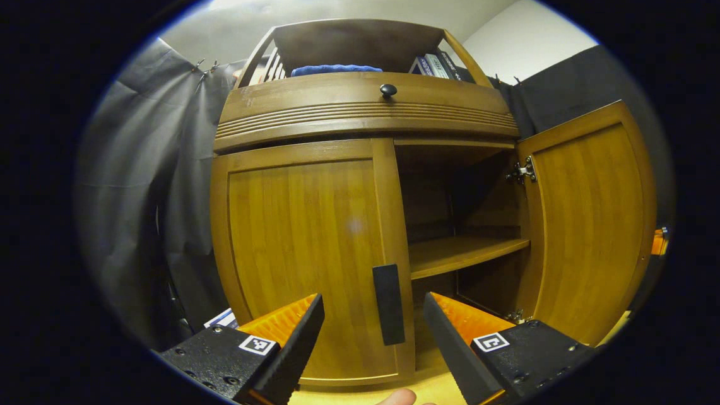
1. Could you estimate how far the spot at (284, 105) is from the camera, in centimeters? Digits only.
26.2
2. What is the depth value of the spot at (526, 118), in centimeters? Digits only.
74.6
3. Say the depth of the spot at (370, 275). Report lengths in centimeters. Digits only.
24.8
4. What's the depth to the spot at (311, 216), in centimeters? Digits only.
25.1
